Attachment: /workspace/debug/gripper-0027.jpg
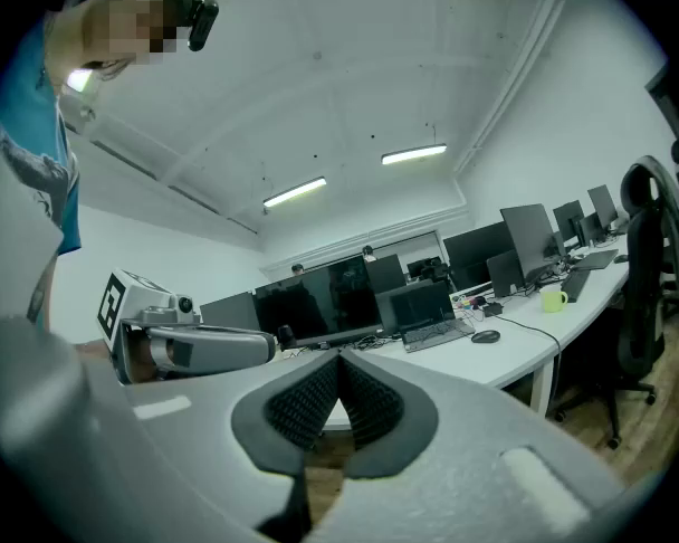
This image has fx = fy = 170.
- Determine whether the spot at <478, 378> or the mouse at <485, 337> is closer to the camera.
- the spot at <478, 378>
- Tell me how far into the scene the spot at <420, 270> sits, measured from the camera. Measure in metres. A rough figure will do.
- Depth: 3.0m.
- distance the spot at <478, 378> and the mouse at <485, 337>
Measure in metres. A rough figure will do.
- Just about 0.2m.
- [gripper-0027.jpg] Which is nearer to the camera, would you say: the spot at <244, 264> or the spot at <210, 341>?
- The nearer one is the spot at <210, 341>.
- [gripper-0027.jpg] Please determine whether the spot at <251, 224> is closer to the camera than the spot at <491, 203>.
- no
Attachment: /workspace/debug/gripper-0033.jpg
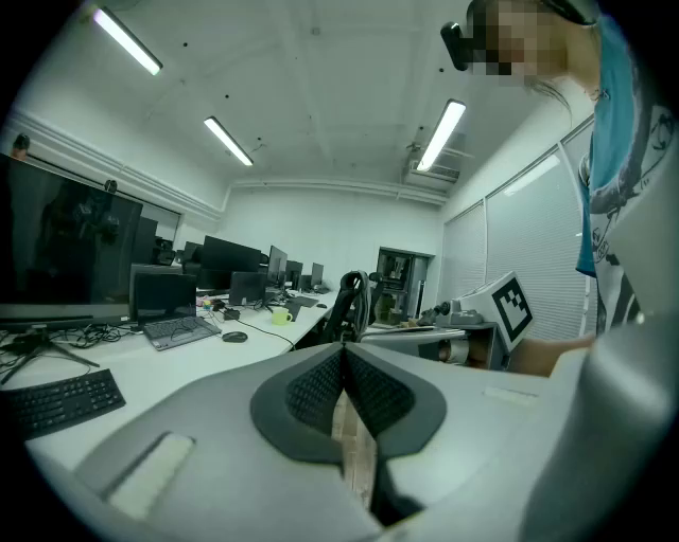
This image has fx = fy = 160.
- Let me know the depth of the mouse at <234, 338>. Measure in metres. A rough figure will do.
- Approximately 0.6m.
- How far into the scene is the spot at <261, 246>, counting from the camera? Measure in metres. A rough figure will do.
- Roughly 3.2m from the viewpoint.
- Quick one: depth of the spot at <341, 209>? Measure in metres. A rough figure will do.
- The depth is 3.2m.
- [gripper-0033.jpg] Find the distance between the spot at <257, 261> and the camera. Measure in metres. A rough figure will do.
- Maybe 1.4m.
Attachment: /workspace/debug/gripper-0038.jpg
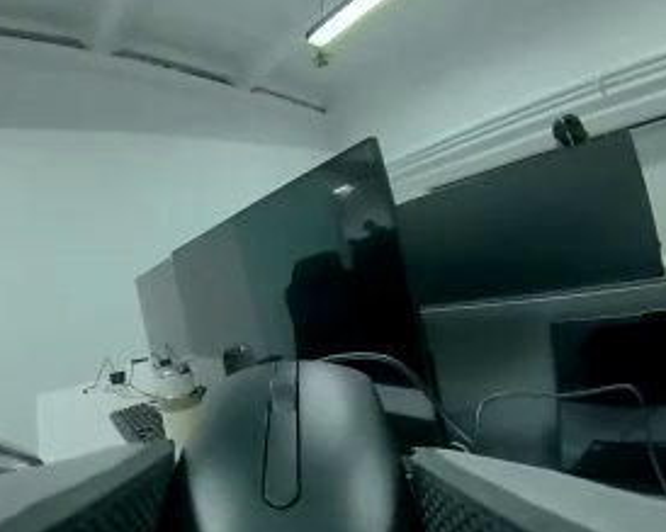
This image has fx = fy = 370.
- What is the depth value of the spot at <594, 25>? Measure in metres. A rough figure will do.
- The depth is 2.1m.
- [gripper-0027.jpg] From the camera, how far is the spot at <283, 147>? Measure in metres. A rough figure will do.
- I'd estimate 2.2m.
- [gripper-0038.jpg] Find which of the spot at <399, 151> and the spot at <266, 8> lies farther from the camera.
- the spot at <399, 151>
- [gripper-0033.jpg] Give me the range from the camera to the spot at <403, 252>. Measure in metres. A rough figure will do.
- Approximately 3.1m.
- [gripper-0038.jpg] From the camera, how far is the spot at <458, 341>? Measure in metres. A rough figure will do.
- Close to 0.5m.
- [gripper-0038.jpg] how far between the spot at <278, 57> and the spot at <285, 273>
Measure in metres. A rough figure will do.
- 3.3m or so.
